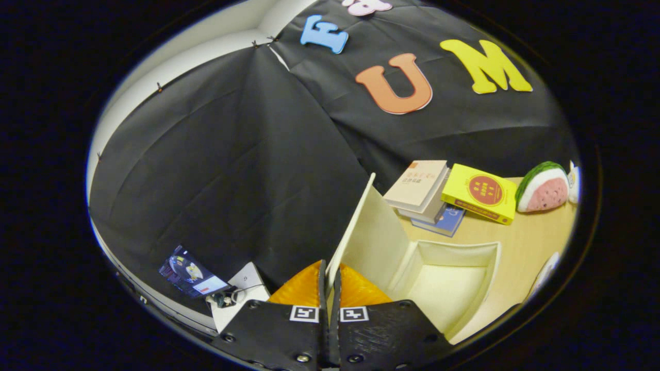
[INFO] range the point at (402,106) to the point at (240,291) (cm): 125.4
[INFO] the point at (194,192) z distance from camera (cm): 52.8
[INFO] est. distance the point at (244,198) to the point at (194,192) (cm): 25.1
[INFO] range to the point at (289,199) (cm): 74.6
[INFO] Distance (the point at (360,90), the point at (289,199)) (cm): 68.3
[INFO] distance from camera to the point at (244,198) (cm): 65.5
